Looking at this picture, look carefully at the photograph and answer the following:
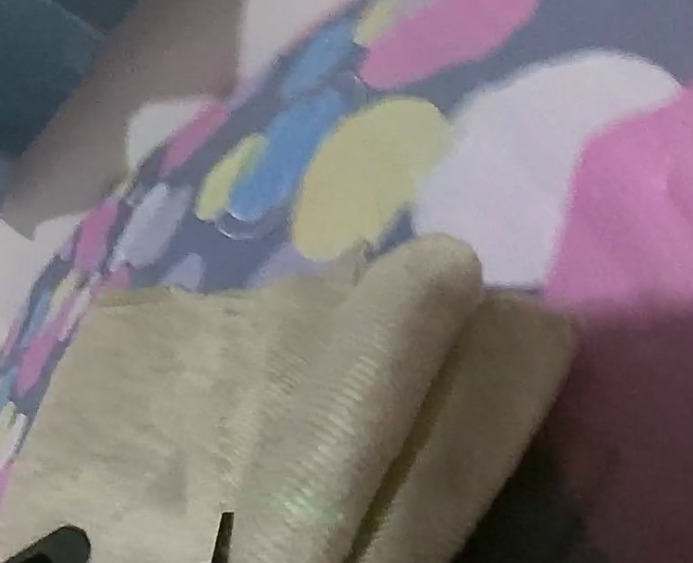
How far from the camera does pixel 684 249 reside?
0.12 metres

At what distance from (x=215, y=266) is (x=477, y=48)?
209mm

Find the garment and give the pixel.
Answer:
(189,398)

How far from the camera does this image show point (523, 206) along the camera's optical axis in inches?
7.08

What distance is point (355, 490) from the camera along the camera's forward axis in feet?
0.27

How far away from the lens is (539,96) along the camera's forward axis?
209mm

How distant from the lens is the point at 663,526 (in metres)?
0.09

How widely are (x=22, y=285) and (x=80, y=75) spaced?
547 millimetres

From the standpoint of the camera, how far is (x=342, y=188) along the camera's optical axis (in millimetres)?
281

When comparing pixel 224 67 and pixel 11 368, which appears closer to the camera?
pixel 224 67

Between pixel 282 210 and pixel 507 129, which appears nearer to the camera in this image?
pixel 507 129

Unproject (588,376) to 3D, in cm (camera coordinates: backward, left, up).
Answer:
(-12.7, -6.2, -2.1)

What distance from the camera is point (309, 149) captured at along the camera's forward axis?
0.34 m

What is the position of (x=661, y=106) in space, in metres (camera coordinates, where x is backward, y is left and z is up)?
(-0.159, -0.110, 0.066)

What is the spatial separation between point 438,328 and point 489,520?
5.6 centimetres

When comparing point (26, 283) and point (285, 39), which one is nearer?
point (285, 39)

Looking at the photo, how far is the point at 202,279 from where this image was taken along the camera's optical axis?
0.35 metres

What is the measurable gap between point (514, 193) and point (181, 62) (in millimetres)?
533
